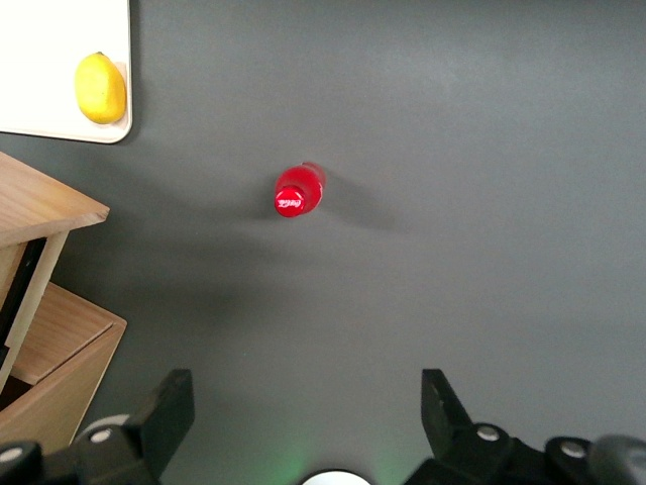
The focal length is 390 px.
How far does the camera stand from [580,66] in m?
0.493

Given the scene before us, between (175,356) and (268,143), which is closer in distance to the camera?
(268,143)

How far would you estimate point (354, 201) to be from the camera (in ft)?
1.782

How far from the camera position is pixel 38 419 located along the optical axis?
17.42 inches

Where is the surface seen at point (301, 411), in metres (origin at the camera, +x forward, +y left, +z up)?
(0.635, 0.043, -0.276)

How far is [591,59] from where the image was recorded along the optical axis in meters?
0.491

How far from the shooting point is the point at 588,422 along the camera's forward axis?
2.079ft

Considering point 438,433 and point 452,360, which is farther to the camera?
point 452,360

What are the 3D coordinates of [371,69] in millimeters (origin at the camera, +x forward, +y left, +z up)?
(498, -57, 223)

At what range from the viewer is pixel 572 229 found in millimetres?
549

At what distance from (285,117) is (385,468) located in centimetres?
59.2

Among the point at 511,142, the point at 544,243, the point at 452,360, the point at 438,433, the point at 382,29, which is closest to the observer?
the point at 438,433

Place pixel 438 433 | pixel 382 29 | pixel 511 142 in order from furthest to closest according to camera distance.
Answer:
pixel 511 142
pixel 382 29
pixel 438 433

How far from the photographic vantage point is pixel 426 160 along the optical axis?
0.527 m

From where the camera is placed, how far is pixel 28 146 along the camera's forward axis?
20.84 inches

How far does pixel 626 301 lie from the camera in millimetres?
577

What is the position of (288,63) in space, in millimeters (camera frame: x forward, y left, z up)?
(497, 51, 231)

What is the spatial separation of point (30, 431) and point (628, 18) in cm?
86.7

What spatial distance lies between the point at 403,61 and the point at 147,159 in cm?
36.5

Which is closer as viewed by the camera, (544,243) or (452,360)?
(544,243)

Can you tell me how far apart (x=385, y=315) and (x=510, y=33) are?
1.353 feet

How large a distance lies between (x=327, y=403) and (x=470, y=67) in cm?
53.7

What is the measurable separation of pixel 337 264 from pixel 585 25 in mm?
440
